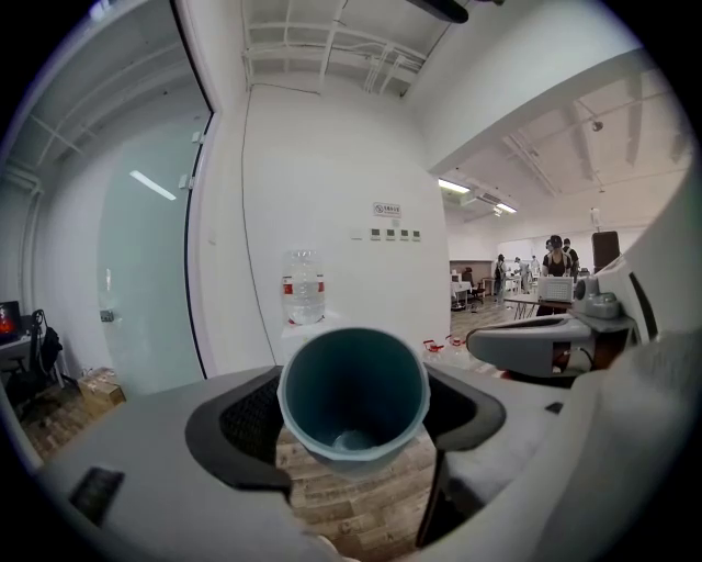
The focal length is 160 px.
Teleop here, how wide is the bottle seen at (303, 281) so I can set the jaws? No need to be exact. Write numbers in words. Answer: two hundred thirty-six millimetres
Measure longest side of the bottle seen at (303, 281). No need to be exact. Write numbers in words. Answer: four hundred thirty-two millimetres
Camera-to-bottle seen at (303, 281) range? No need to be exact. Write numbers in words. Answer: nine hundred ten millimetres
